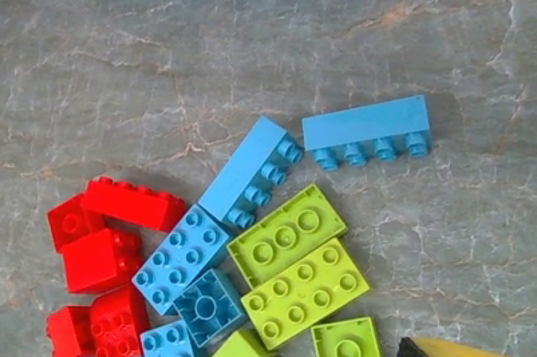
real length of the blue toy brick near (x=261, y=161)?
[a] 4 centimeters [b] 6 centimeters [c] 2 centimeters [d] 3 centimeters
[b] 6 centimeters
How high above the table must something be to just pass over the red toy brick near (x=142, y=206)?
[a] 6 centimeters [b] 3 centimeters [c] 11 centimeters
[b] 3 centimeters
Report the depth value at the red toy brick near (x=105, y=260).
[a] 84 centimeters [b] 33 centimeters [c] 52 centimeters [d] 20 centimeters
[b] 33 centimeters
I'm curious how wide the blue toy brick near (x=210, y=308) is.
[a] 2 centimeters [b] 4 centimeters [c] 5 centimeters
[b] 4 centimeters
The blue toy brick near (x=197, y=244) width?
3 centimeters
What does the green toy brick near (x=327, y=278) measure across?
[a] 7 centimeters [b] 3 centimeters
[b] 3 centimeters
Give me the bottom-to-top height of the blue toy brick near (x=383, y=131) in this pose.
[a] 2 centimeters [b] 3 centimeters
[b] 3 centimeters
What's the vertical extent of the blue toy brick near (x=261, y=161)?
3 centimeters
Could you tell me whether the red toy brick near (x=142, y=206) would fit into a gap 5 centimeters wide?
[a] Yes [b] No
[a] Yes
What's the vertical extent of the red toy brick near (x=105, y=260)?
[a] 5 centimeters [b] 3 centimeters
[b] 3 centimeters
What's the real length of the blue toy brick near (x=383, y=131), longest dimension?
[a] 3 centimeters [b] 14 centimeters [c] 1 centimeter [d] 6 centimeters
[d] 6 centimeters
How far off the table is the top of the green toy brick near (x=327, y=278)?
2 centimeters
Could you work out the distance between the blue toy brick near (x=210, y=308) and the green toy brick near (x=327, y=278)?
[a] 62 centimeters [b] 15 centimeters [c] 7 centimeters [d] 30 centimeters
[c] 7 centimeters
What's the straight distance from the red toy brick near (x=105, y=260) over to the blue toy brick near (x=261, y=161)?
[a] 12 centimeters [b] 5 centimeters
[a] 12 centimeters
